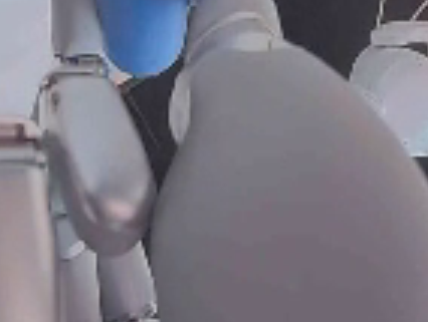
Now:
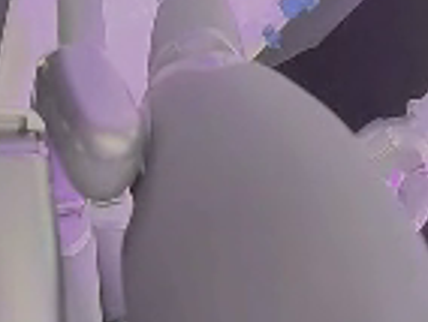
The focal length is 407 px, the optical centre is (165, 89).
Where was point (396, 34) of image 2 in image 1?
[315, 15]
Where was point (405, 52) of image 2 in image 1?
[325, 34]
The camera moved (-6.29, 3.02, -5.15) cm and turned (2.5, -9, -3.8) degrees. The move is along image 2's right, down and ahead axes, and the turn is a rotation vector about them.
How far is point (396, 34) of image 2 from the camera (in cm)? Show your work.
Same point in image 1: (315, 15)
Lens distortion: too large to triangulate
Estimated depth ≈ 74.0 cm
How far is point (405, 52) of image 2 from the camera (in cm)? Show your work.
Same point in image 1: (325, 34)
Lens distortion: too large to triangulate
Estimated depth ≈ 73.3 cm
